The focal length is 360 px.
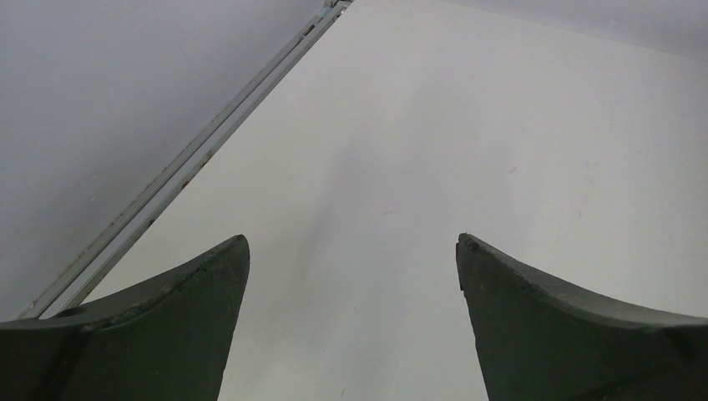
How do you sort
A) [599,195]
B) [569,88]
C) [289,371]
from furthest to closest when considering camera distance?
[569,88]
[599,195]
[289,371]

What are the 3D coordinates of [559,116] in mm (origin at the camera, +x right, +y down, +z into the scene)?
(199, -83, 348)

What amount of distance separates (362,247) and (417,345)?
77 mm

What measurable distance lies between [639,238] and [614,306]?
9.93 inches

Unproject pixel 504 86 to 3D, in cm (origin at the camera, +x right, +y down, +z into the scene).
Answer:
(15.6, -12.1, 37.3)

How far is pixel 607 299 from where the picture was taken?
0.08 meters

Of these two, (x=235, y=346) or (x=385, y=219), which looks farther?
(x=385, y=219)

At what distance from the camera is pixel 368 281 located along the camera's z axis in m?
0.25

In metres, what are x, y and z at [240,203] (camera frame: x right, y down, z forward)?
(-0.092, 0.001, 0.286)

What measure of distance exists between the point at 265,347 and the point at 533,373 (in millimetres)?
176

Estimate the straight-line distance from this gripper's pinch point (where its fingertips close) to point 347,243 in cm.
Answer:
11.8

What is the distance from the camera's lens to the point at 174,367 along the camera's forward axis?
0.09m

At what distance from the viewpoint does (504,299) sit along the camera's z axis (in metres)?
0.10

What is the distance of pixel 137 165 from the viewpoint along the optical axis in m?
0.32

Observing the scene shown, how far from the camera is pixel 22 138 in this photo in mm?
233

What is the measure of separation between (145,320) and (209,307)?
0.03 meters

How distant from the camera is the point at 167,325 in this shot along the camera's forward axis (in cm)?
8.3

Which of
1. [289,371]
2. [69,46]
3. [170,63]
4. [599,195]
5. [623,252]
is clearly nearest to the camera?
[289,371]

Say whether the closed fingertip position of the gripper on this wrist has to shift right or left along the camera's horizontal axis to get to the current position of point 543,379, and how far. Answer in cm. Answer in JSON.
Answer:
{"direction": "right", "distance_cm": 4.5}

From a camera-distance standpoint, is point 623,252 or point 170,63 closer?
point 623,252

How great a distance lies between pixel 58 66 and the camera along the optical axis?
23.8 centimetres

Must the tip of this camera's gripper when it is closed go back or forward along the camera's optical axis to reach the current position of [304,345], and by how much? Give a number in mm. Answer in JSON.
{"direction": "forward", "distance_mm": 75}

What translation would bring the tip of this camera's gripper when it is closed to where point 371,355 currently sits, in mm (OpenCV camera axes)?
(11, 77, 72)

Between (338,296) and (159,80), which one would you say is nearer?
(338,296)

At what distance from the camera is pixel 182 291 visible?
0.295ft

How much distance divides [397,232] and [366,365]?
0.10m

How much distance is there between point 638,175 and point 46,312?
0.48m
